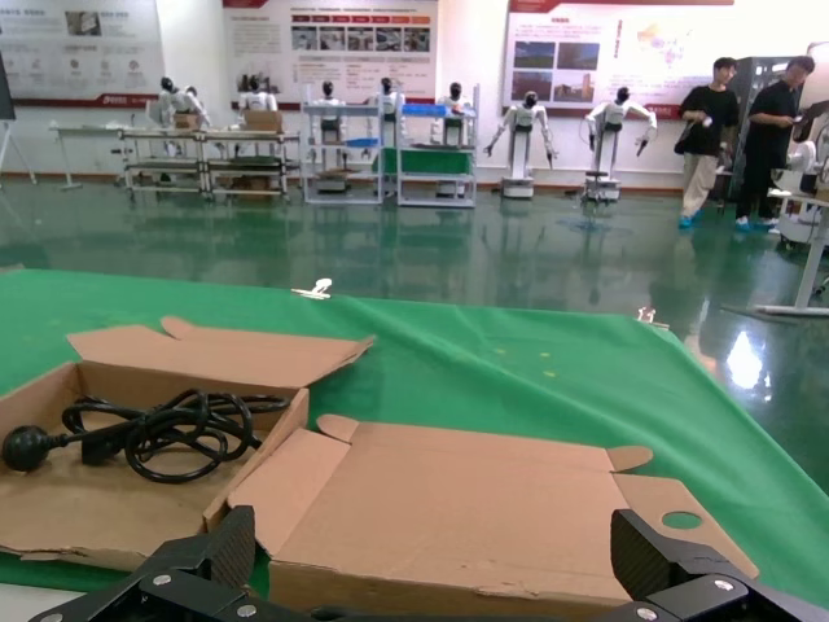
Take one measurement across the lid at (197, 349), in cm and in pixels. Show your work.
Physical size ≈ 30.6 cm
Opposite edges: (69, 336), (345, 365)
Size in pixels = √((345 - 69)² + (365 - 336)²) = 278 px
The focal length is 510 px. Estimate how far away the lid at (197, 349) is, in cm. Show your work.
Depth = focal length · physical size / size in pixels = 510 · 30.6 / 278 = 56.1 cm
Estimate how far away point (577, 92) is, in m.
5.472
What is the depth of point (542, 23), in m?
5.301
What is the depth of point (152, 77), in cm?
556.2
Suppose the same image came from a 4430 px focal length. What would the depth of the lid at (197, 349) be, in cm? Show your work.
Depth = focal length · physical size / size in pixels = 4430 · 30.6 / 278 = 487.6 cm
